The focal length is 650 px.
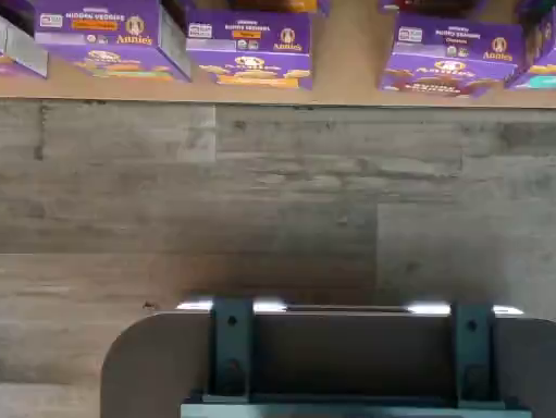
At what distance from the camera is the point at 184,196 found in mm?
1006

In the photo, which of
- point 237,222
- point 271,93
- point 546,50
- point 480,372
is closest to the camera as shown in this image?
point 480,372

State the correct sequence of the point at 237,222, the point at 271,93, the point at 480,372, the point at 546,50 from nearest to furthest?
the point at 480,372 < the point at 546,50 < the point at 271,93 < the point at 237,222

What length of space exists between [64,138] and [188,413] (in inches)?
22.21

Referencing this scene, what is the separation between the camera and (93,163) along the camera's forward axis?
1.01 metres

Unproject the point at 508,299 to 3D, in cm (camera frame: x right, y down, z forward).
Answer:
(34.6, 13.6, 97.3)

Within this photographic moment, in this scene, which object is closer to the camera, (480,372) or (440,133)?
(480,372)

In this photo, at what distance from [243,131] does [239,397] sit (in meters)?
0.49

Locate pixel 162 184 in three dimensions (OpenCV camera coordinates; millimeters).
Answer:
(-176, -37, 1008)

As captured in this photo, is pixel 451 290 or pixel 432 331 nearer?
pixel 432 331

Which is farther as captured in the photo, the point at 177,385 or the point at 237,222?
the point at 237,222

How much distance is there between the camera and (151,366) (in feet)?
2.18

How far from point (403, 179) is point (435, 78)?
203 millimetres

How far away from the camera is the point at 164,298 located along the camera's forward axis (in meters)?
1.01

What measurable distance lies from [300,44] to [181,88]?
0.27 meters

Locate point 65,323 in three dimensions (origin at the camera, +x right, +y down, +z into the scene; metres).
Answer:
(-0.322, 0.175, 1.016)

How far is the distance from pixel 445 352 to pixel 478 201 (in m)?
0.38

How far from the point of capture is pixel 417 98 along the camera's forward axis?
3.040ft

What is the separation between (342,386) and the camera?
65.4cm

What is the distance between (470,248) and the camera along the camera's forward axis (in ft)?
3.20

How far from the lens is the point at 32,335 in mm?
1019

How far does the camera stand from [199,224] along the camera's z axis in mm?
1004

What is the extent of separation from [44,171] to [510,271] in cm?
72.2
